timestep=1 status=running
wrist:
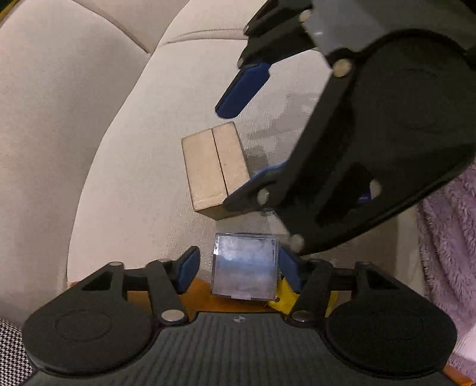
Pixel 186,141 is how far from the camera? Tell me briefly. Roughly 139 mm from the viewpoint.
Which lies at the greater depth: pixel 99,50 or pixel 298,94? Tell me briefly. My answer is pixel 99,50.
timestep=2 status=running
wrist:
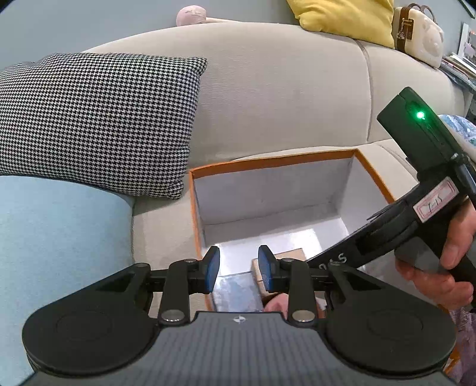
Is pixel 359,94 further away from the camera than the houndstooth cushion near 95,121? Yes.
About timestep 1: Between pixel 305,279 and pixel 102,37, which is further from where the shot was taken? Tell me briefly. Looks like pixel 102,37.
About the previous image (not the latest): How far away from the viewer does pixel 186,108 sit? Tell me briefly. I'd say 227 mm.
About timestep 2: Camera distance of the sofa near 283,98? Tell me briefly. 432 mm or so.
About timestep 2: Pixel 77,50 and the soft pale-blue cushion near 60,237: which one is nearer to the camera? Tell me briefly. It looks like the soft pale-blue cushion near 60,237 is nearer.
